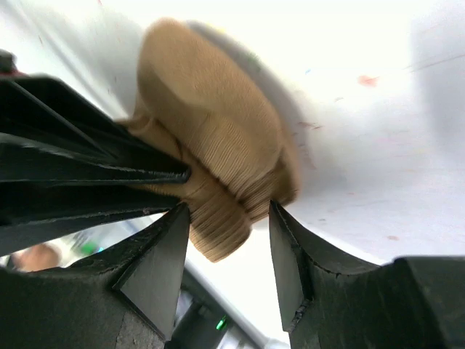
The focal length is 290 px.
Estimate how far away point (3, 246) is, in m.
0.101
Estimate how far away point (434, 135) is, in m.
0.084
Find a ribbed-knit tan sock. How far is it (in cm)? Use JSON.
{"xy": [178, 80], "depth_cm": 10.3}
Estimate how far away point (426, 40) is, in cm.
7.0
